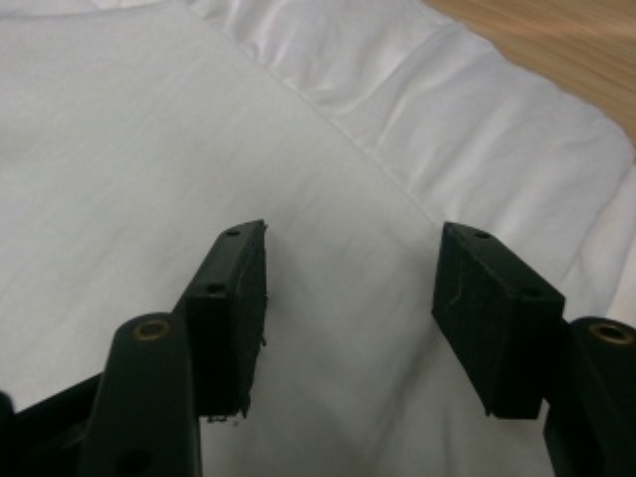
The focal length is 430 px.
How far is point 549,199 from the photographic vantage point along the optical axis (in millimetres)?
143

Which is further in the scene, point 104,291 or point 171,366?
point 104,291

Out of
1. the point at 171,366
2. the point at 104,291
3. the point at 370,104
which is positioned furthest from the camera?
the point at 370,104

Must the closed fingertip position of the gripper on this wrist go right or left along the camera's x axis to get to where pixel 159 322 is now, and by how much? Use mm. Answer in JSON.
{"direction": "left", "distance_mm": 33}

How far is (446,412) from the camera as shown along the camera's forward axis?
10.7 centimetres

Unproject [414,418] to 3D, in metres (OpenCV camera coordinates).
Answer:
(0.023, 0.044, 0.105)

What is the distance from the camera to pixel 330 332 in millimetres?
118

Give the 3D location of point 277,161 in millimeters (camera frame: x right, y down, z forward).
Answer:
(-15, -29, 161)

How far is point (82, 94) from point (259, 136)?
3.05 inches

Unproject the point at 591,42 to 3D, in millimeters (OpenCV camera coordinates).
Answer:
(172, -124, 274)

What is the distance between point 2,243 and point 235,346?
0.10 m

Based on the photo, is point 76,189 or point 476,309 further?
point 76,189

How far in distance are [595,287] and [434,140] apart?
72mm

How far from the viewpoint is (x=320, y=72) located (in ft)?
0.59

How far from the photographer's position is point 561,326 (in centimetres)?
7.2

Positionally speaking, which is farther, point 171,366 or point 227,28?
point 227,28

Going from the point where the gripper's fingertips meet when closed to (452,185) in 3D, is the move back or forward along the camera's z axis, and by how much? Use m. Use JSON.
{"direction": "forward", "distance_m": 0.038}

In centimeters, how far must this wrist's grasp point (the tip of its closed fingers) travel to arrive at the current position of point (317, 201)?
4.0

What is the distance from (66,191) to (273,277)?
83 millimetres

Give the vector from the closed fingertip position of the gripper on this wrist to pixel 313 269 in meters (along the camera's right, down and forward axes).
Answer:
(-0.008, 0.003, 0.018)

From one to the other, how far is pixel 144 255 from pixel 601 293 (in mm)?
141

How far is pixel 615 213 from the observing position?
14.9 cm

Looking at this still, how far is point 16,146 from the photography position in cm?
16.0

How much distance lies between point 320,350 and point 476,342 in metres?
0.04

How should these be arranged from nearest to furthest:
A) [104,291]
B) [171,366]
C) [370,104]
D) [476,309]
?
[171,366] < [476,309] < [104,291] < [370,104]

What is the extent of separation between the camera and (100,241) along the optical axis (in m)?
0.14

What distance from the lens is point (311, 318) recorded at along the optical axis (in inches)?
4.78
